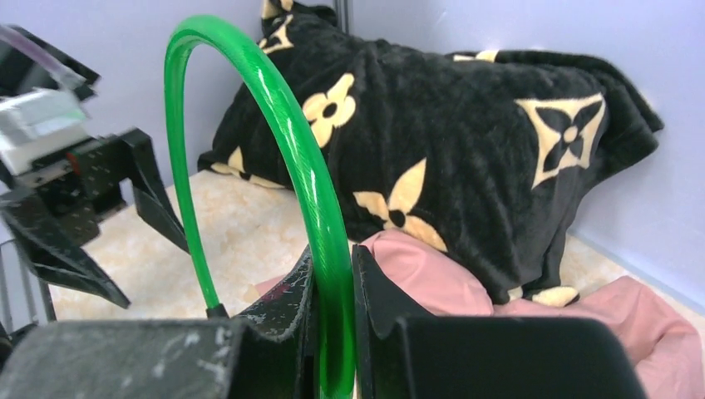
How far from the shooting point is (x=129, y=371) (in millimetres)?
30

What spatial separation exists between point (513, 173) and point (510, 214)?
51 mm

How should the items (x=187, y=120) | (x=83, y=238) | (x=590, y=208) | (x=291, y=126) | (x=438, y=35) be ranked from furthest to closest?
(x=187, y=120) → (x=438, y=35) → (x=590, y=208) → (x=83, y=238) → (x=291, y=126)

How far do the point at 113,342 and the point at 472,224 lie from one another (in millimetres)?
460

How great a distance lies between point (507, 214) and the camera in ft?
1.47

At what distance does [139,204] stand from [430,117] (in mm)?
359

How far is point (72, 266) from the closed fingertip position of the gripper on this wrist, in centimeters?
26.6

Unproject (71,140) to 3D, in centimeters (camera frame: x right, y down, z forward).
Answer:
(-22.1, -4.9, 27.8)

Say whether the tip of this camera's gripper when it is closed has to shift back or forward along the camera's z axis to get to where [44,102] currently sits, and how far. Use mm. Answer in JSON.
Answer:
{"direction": "forward", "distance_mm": 87}

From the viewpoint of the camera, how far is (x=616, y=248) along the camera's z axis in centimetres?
57.0

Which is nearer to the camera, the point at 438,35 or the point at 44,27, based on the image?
the point at 44,27

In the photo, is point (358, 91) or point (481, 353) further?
point (358, 91)

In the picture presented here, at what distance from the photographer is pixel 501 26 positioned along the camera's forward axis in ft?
1.85

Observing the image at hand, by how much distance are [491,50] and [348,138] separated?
0.29 m

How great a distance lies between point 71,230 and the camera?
30.9 centimetres

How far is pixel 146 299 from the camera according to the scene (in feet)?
1.77

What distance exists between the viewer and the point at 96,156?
293mm

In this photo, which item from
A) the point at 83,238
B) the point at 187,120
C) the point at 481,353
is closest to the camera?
the point at 481,353

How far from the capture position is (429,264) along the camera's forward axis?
45.2 centimetres

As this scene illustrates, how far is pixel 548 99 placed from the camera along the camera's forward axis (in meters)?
0.45

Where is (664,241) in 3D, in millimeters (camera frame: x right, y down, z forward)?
(453, 57, 516)

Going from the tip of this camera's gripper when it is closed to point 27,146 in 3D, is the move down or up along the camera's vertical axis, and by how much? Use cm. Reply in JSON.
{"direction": "up", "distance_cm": 6.0}

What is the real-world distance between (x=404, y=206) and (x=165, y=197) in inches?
11.79

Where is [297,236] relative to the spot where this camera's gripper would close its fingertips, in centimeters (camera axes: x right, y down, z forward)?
(-9.1, 3.8, 46.5)

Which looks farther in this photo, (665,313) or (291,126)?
(665,313)

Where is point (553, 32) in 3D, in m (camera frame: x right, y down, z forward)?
(0.286, -0.241, 0.507)

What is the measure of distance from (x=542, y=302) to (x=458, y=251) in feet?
0.42
